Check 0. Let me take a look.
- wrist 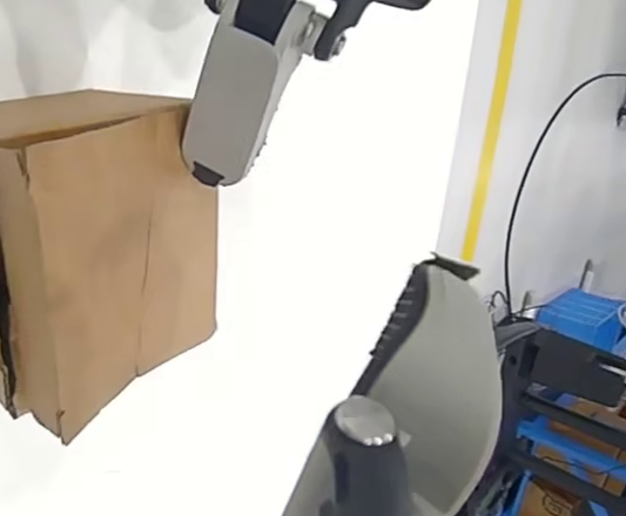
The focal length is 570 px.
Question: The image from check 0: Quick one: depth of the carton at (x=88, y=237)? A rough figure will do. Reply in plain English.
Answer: Roughly 0.14 metres from the viewpoint.

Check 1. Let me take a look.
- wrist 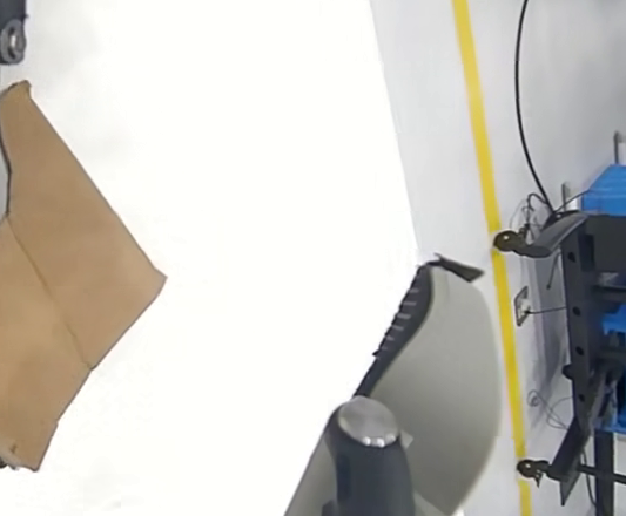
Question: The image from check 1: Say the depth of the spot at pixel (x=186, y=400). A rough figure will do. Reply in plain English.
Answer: The depth is 0.31 metres.

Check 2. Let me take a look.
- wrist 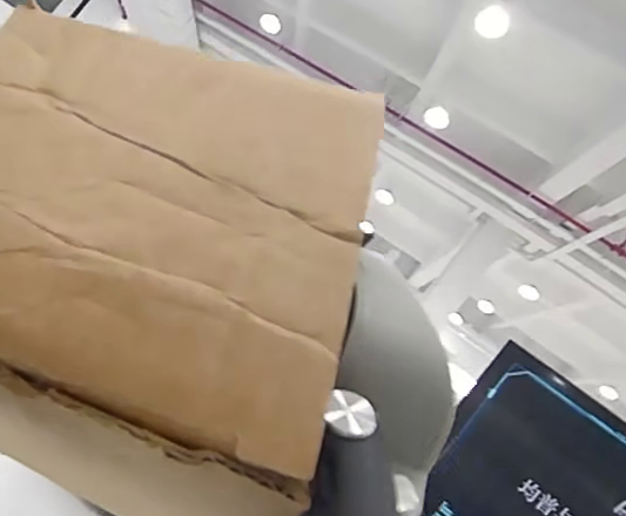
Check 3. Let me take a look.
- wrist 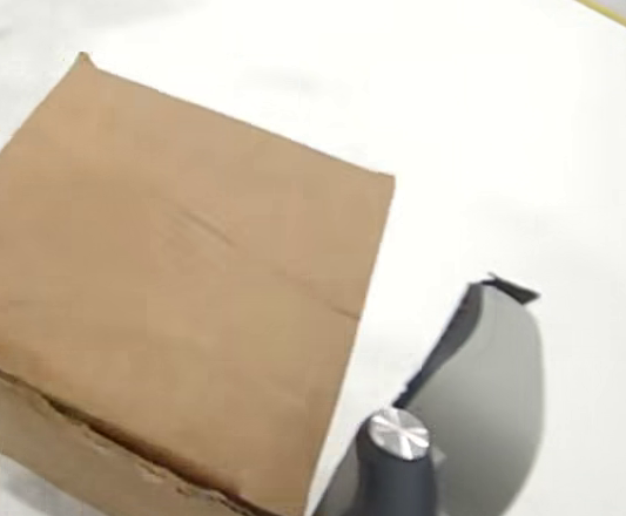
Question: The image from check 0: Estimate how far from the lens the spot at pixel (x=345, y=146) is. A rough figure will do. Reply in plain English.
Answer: Roughly 0.36 metres from the viewpoint.

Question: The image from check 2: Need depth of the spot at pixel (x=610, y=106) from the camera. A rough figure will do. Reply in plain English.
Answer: 4.76 metres.

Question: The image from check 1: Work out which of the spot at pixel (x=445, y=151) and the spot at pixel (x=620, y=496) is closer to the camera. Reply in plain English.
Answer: The spot at pixel (x=445, y=151) sits closer.

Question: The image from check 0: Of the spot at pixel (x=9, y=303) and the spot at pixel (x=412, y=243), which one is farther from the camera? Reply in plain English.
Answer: I'd go with the spot at pixel (x=412, y=243).

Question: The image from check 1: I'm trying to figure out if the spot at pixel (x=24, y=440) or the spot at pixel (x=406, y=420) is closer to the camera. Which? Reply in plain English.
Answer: Looks like the spot at pixel (x=406, y=420).

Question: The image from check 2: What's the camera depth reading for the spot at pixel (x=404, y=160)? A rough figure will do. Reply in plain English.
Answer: About 6.19 metres.

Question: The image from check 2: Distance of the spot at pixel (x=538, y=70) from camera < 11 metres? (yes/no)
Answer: yes

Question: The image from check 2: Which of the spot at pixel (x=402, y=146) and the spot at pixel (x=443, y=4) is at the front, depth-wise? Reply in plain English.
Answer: It looks like the spot at pixel (x=443, y=4) is nearer.

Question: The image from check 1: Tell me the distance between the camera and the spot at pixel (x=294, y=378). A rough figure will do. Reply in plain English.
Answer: Roughly 0.38 metres from the viewpoint.

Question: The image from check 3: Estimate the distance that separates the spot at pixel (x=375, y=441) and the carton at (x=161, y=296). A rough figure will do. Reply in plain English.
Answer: The distance is about 0.04 metres.

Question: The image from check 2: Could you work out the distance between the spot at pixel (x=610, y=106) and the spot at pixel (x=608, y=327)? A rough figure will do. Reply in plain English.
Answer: I get 2.69 metres.

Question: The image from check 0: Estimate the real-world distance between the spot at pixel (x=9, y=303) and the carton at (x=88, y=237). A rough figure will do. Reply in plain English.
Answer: I'd say 0.03 metres.

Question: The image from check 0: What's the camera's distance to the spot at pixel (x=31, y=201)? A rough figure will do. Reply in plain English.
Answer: About 0.12 metres from the camera.

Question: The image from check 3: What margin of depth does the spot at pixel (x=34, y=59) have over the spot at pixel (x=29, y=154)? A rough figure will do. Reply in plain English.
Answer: Looks like 0.15 metres.

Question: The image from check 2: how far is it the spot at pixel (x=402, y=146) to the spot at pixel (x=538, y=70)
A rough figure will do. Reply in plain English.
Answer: Just about 1.51 metres.

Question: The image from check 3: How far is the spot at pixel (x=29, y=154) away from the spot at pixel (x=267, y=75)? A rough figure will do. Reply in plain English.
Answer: Just about 0.19 metres.

